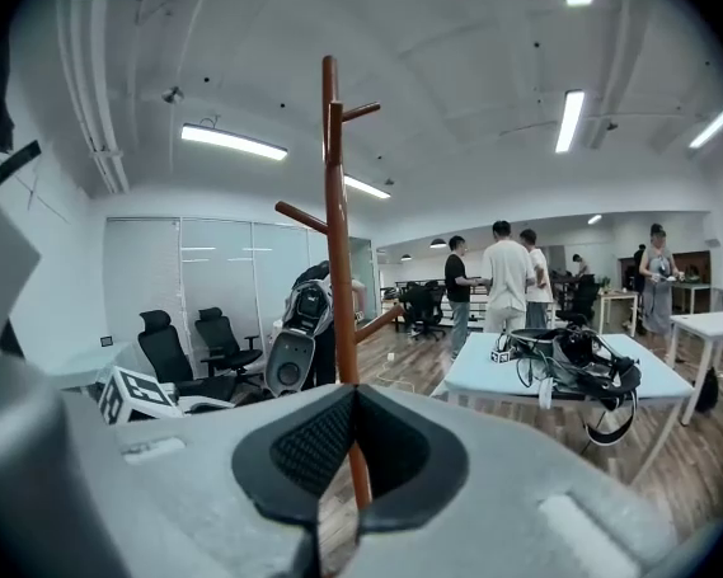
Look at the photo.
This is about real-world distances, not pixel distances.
| distance the point at x=212, y=249 to the point at x=351, y=125 | 2.88 m |
| distant one of the point at x=375, y=254, the point at x=296, y=267 | The point at x=375, y=254 |
| d_depth(the point at x=500, y=203, the point at x=351, y=125) | 0.68 m |
| camera depth of the point at x=374, y=188 | 3.13 m |
| distance camera to the point at x=235, y=167 | 2.44 m |
